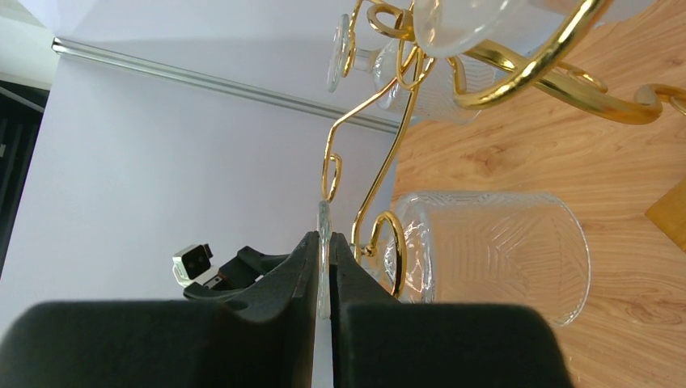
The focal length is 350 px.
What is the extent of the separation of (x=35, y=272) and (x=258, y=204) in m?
0.56

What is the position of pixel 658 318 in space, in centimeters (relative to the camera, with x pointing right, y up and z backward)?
(29.6, -11.8, -32.1)

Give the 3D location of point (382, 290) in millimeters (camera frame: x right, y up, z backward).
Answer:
(10, -23, -83)

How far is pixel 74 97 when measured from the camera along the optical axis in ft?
2.89

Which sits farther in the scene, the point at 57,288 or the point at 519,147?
the point at 57,288

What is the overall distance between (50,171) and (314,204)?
673 millimetres

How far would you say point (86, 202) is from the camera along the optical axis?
87.6cm

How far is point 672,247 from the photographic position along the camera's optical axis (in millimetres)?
320

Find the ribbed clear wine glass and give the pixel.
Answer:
(494, 255)

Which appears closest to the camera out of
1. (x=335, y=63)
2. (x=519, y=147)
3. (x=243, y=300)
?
(x=243, y=300)

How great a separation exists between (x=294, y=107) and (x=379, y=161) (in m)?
0.30

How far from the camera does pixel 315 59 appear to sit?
2.431 feet

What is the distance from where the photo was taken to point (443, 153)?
76.9 cm

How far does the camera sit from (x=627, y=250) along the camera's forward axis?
0.36 m

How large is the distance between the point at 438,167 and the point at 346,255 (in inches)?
28.08

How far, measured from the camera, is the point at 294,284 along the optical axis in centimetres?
8.7

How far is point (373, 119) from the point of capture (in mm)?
1050

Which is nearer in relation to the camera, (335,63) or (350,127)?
(335,63)
